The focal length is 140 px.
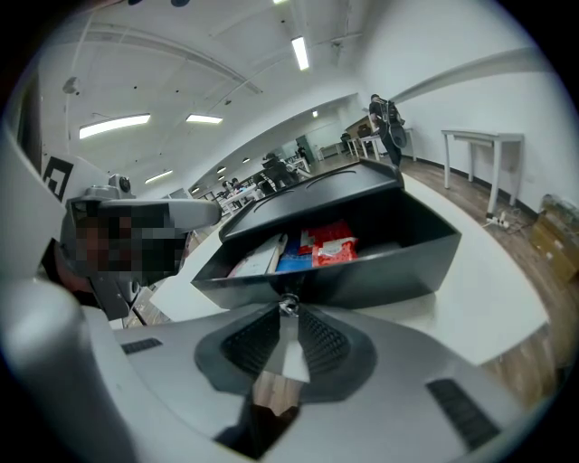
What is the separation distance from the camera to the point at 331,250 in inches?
5.50

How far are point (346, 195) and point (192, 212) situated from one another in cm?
14.4

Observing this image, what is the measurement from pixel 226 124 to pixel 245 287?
5.127m

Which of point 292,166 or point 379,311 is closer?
point 379,311

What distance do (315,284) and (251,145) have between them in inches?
209.41

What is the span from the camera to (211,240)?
1.715 ft

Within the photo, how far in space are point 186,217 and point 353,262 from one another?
135 millimetres

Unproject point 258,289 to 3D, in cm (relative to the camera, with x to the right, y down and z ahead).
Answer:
(-3.0, 5.1, 12.1)

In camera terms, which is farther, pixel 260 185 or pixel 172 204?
pixel 260 185

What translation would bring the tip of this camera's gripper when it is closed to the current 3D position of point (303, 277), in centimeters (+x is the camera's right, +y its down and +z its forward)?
(1.7, -1.9, 0.1)

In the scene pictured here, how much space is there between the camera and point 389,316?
0.305ft

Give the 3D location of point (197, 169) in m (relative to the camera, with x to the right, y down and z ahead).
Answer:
(-3.382, -2.381, 4.151)

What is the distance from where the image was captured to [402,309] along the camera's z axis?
9.1 centimetres

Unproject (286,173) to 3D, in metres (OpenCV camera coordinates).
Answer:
(-0.086, -1.251, 2.634)

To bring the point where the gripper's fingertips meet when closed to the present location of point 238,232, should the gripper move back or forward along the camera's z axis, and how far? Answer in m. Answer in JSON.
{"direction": "forward", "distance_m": 0.073}

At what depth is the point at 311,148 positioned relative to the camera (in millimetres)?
4785

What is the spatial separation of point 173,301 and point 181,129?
201.27 inches

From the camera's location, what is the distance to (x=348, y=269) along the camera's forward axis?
99 mm

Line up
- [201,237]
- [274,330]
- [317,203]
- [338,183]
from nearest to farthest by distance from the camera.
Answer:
[274,330]
[317,203]
[338,183]
[201,237]

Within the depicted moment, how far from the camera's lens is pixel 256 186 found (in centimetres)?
252.3

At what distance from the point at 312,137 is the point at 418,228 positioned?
5.833 metres

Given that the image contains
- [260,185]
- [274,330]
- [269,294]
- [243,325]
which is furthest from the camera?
[260,185]

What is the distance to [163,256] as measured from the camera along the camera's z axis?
0.107m

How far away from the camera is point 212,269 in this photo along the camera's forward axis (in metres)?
0.164

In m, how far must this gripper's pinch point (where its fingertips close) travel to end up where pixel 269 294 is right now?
0.020

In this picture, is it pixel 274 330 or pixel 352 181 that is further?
pixel 352 181

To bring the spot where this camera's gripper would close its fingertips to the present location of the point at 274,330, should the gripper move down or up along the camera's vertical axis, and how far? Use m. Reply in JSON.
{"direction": "down", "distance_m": 0.023}
